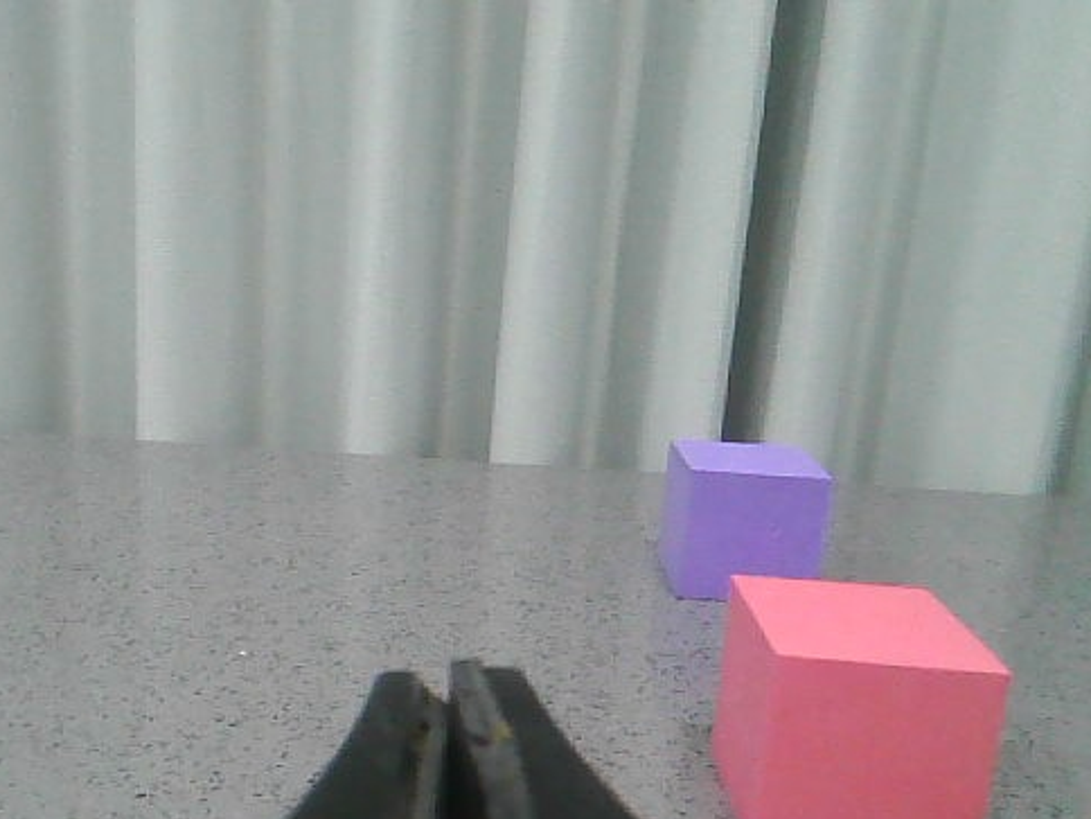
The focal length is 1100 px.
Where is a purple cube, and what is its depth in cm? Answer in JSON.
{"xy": [744, 513], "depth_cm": 47.9}
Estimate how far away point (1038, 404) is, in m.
0.702
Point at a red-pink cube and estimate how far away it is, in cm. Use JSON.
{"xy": [859, 700], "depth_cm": 28.9}
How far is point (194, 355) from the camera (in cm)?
71.3
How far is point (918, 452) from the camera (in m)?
0.740
